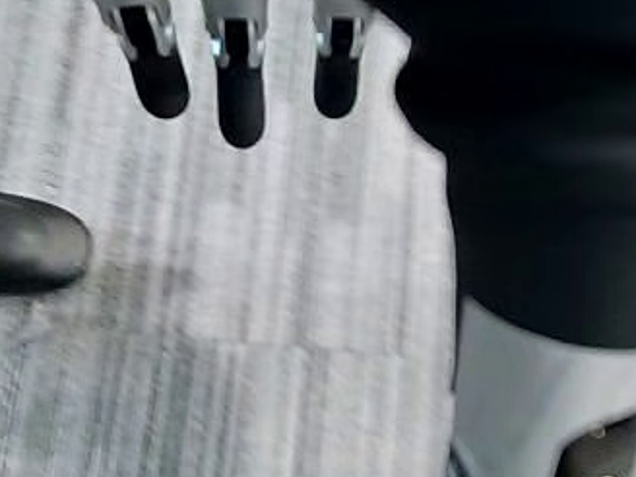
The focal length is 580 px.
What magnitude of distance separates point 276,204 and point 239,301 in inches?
3.38

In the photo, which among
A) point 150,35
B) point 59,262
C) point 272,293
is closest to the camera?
point 150,35

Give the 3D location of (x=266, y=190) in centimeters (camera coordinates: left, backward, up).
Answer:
(4.1, -48.1, 4.0)

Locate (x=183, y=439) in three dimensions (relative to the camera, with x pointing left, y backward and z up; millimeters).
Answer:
(99, -429, -147)

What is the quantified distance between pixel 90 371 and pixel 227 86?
0.31m

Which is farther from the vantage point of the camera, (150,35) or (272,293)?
(272,293)

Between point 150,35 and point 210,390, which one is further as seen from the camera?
point 210,390

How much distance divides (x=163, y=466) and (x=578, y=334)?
416 mm

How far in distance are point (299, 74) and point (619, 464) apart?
46.2 centimetres

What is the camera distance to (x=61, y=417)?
0.40 meters

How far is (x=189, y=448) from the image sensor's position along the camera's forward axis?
1.411 ft

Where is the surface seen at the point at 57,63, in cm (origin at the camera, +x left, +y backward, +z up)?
(19.2, -42.7, 13.0)

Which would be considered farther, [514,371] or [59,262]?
[59,262]

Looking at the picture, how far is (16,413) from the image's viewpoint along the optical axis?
1.283 feet

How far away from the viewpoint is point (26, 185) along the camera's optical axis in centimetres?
41.1

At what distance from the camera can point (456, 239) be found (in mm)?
66

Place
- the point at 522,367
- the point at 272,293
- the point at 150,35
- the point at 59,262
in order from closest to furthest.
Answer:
the point at 522,367 < the point at 150,35 < the point at 59,262 < the point at 272,293

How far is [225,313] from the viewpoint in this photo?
454 mm

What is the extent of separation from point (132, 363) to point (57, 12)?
0.27 meters

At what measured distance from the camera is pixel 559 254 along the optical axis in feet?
0.18

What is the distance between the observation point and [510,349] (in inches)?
2.61

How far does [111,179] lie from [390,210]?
23.9cm

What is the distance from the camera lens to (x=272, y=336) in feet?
1.53
